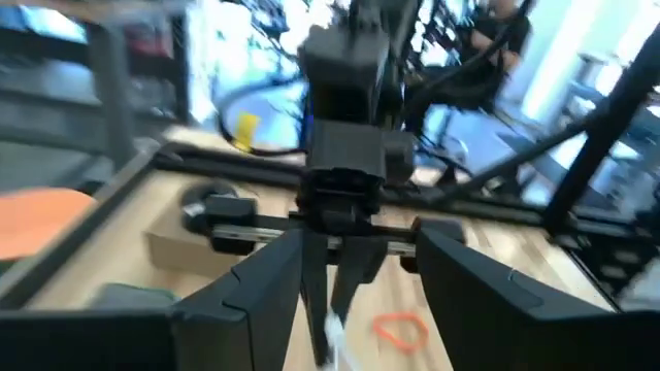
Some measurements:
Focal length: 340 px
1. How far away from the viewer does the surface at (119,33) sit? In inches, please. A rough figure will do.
38 in
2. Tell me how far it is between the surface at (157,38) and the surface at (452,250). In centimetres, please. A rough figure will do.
177 cm
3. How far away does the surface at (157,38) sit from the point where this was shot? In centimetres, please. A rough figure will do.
149 cm
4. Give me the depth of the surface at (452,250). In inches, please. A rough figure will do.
3 in
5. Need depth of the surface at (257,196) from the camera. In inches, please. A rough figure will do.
22 in
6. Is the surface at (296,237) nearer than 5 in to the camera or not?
yes
